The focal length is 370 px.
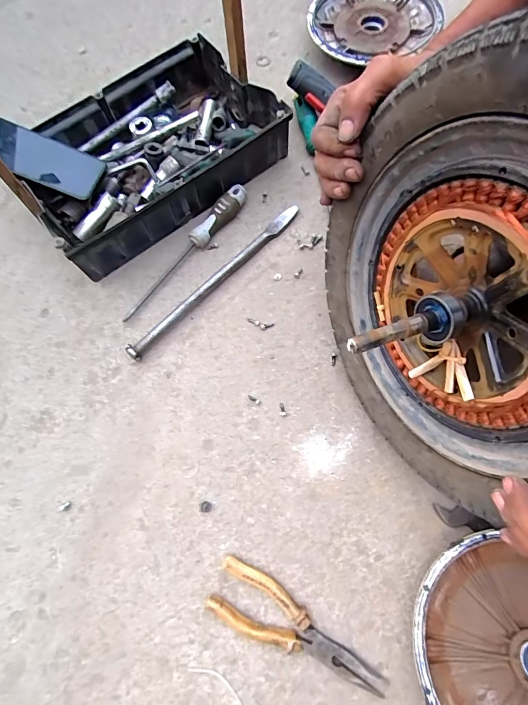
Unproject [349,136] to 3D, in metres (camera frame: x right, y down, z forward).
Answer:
(0.074, -0.186, 0.322)

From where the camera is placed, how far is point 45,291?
538 millimetres

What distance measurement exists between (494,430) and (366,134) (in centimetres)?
27.1

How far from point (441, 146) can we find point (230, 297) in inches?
12.59

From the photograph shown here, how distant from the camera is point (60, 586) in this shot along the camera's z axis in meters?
0.42

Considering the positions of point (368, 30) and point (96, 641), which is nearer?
point (96, 641)

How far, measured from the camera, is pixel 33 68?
68.3 cm

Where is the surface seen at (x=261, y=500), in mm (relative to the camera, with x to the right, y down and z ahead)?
(-3, 175, 443)

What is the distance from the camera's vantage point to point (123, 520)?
0.44 metres

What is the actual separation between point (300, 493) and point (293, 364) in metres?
0.16

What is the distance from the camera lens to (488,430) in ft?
1.01

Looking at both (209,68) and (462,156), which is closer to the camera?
(462,156)

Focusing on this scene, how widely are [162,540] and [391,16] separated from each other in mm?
864

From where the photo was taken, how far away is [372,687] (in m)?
0.37

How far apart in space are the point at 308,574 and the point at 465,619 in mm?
160

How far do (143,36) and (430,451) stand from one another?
0.84m

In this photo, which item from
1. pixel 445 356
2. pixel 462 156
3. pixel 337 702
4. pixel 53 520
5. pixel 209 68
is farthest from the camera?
pixel 209 68

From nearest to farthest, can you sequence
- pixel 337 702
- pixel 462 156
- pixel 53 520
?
pixel 462 156 → pixel 337 702 → pixel 53 520

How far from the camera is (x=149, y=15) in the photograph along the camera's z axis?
680 millimetres

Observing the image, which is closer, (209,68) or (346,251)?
(346,251)

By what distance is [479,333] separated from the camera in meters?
0.31

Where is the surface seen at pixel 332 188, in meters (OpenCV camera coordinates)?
(0.067, -0.159, 0.363)

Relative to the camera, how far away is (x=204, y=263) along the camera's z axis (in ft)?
1.80
